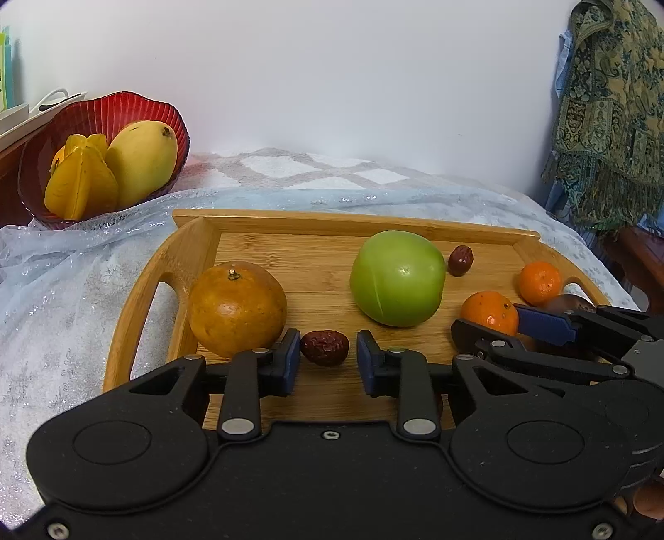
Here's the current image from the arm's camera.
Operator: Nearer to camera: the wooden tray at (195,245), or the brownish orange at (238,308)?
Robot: the brownish orange
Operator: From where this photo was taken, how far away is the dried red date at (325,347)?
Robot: roughly 15.9 centimeters
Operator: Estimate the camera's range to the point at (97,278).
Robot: roughly 19.8 centimeters
